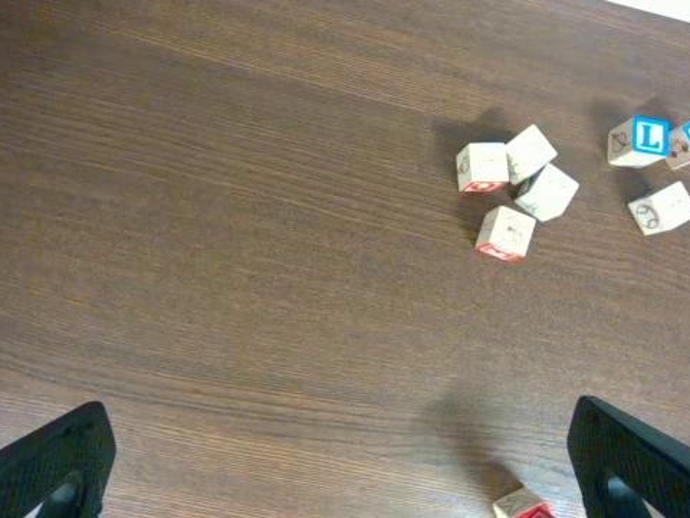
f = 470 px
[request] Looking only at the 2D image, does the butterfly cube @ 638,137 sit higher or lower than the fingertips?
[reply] Higher.
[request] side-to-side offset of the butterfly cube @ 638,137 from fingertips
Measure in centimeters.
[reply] 23.7 cm to the right.
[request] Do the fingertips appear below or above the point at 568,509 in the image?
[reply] Above.
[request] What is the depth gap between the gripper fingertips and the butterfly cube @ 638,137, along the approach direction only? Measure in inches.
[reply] 12.1 in.
